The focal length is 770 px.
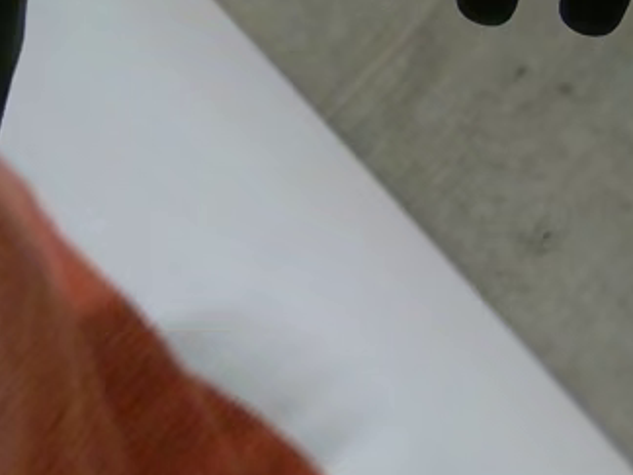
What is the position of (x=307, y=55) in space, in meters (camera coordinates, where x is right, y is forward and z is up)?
(-0.007, 0.712, 0.164)

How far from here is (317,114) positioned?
71.2cm

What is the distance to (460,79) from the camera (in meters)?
0.66

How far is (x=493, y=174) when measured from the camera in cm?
65.3

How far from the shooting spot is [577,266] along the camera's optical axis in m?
0.63

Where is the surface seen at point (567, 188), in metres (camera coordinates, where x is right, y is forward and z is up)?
(0.206, 0.627, 0.040)

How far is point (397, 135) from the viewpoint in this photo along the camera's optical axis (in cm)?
68.6

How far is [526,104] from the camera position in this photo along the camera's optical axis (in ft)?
2.08

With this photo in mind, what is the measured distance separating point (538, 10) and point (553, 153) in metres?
0.11

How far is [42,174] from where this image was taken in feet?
1.18

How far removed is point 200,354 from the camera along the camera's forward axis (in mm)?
340

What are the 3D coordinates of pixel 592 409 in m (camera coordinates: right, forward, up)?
(0.236, 0.639, -0.147)

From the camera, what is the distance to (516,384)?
0.57 metres

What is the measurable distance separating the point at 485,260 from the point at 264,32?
11.46 inches
